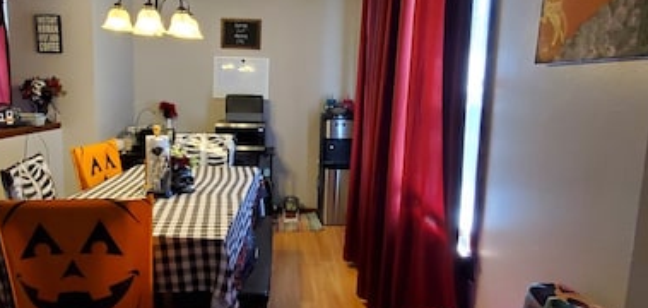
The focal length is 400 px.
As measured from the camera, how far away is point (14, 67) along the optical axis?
294cm

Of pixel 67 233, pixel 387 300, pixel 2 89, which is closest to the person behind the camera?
pixel 67 233

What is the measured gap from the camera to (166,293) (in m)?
1.48

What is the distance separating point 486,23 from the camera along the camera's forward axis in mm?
1559

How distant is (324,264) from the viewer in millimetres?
3099

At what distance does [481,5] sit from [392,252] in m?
1.28

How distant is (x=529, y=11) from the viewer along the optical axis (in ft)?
4.20

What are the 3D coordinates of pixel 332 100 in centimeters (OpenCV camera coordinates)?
(6, -54, 406)

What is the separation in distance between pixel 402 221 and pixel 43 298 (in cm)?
152

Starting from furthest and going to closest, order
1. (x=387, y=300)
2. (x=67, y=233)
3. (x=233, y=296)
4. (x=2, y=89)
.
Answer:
1. (x=2, y=89)
2. (x=387, y=300)
3. (x=233, y=296)
4. (x=67, y=233)

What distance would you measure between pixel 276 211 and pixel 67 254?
2.88 meters

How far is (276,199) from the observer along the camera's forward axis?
4.19 m

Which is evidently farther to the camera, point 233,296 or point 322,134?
point 322,134

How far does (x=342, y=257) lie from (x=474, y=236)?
5.72 feet

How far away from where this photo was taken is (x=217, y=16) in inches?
152

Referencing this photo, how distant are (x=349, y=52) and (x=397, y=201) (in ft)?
7.38

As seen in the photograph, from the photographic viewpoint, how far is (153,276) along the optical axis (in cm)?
140

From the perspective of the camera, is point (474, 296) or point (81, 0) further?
point (81, 0)

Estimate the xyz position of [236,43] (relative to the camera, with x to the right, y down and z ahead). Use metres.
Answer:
(-0.89, -1.11, 3.93)

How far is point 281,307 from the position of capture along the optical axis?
2458mm

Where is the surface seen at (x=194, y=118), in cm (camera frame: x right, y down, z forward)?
(-135, -36, 401)

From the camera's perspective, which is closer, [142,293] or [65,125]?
[142,293]

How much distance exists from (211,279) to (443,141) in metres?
1.06
